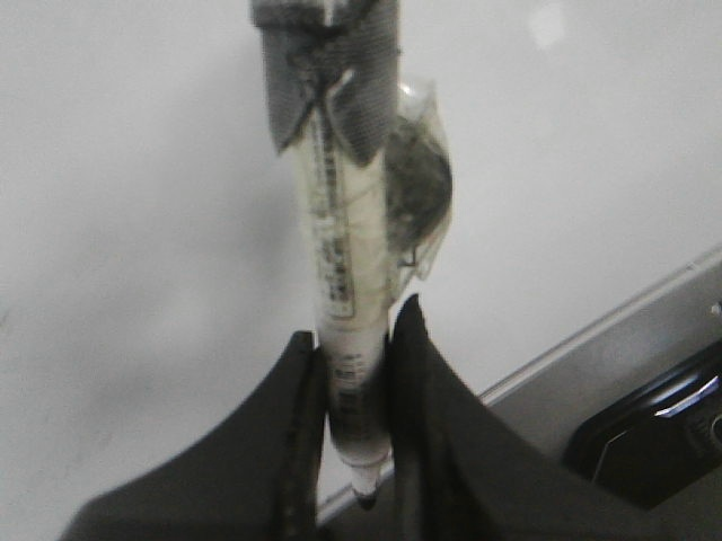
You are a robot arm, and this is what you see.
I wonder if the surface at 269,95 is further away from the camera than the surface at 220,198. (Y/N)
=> N
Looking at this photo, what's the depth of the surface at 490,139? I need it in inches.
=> I'd estimate 7.8 in.
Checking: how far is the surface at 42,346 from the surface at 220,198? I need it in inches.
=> 3.2 in
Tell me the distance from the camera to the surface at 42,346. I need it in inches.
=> 7.6 in.
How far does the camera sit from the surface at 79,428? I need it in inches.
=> 8.4 in from the camera.
